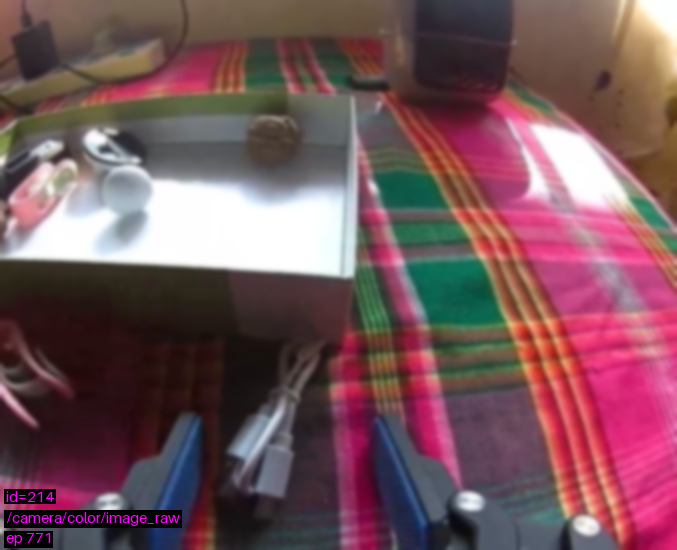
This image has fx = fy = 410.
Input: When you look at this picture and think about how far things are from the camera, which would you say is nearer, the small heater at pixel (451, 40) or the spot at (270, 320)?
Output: the spot at (270, 320)
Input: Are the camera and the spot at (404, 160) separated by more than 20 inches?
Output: no
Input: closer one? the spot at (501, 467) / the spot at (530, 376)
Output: the spot at (501, 467)
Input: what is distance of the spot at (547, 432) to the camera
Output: 5.0 inches
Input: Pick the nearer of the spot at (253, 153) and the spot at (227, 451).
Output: the spot at (227, 451)
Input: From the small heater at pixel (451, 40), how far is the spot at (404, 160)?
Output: 5.1 inches
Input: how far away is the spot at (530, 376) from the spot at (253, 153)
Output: 7.0 inches
